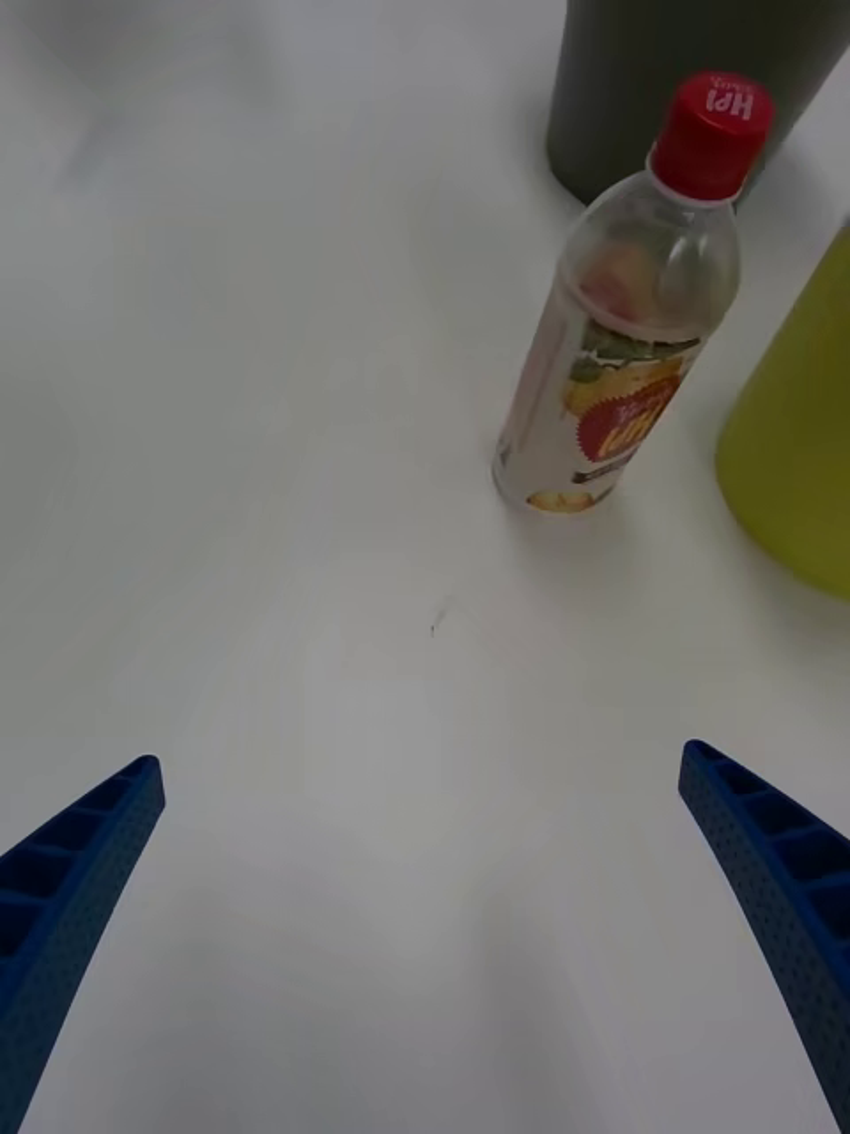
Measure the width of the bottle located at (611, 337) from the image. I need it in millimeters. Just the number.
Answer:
64
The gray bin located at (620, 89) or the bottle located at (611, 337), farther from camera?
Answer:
gray bin
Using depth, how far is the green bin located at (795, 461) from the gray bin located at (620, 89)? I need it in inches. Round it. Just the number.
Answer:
10
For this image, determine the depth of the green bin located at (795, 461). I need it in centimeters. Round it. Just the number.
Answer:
34
